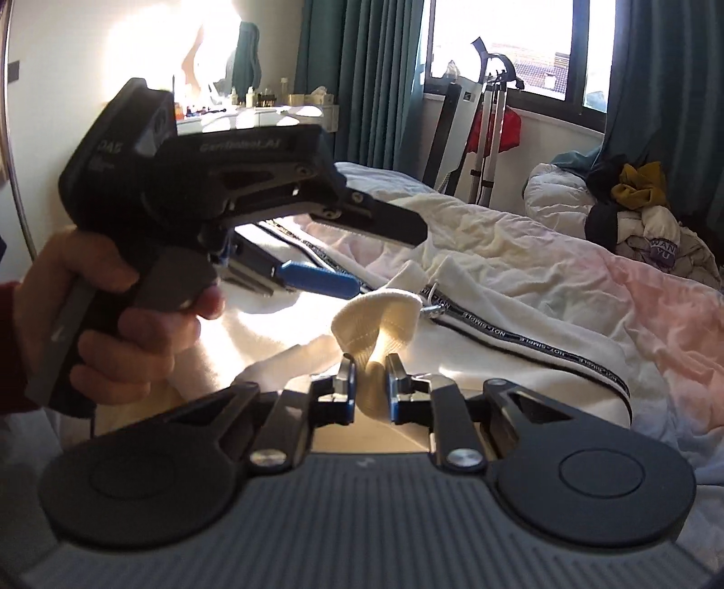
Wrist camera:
The camera sees point (x=433, y=277) at a depth of 30.5 centimetres.
The camera is separated from point (x=193, y=34) by 120.0 centimetres.
The camera is separated from point (x=235, y=348) by 25.0 centimetres.
From the lens, point (x=433, y=310) is about 28.7 centimetres away.
The distance from the camera to point (x=479, y=23) comes out to 133.1 centimetres.
Going straight from point (x=433, y=310) to point (x=235, y=348) covers 16.8 centimetres.
From the camera's viewpoint, the farther of point (x=445, y=344) and point (x=127, y=100) is point (x=445, y=344).
